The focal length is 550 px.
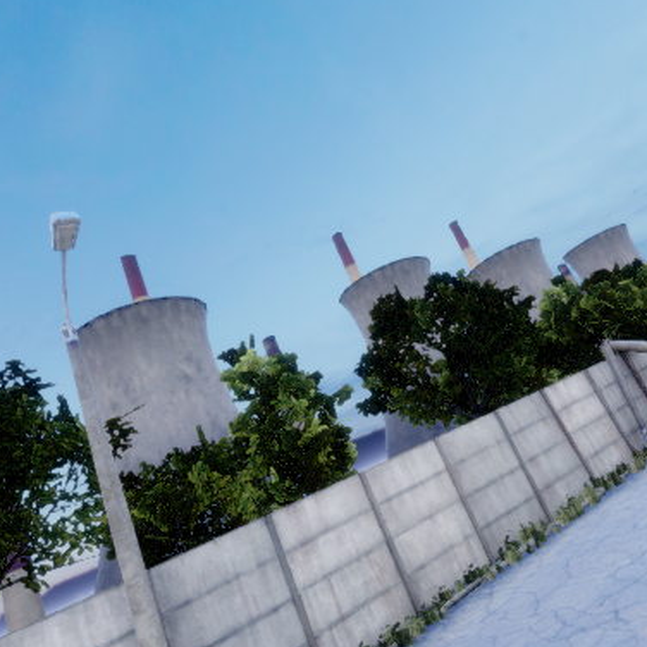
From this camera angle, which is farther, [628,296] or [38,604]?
[38,604]

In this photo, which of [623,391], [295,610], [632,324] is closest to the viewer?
[295,610]

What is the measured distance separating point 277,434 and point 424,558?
17.7 ft

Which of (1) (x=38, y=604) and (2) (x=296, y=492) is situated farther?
(1) (x=38, y=604)

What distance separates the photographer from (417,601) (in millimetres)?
14410

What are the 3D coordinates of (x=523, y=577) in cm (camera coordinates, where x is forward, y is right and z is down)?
(1345, 486, 606)

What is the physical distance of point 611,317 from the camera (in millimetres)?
27762

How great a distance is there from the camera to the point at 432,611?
13339mm

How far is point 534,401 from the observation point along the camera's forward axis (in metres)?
19.8

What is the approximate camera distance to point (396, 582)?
14.4 meters

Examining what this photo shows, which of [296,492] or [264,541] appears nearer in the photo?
[264,541]

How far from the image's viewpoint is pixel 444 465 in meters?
16.6

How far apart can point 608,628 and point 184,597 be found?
8.20 m

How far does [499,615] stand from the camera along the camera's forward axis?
1178cm

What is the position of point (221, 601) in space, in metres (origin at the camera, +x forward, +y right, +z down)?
(12.54, -2.15, 5.94)

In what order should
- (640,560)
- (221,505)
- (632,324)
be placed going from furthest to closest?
1. (632,324)
2. (221,505)
3. (640,560)

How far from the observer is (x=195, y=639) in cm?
1205

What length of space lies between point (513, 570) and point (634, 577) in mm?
4479

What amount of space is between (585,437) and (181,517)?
14.2m

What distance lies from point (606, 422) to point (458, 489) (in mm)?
8289

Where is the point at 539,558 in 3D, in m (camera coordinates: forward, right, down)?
(14.34, 5.60, 6.01)

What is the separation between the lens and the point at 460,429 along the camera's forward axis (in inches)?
688

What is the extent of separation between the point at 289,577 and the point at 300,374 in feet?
22.0
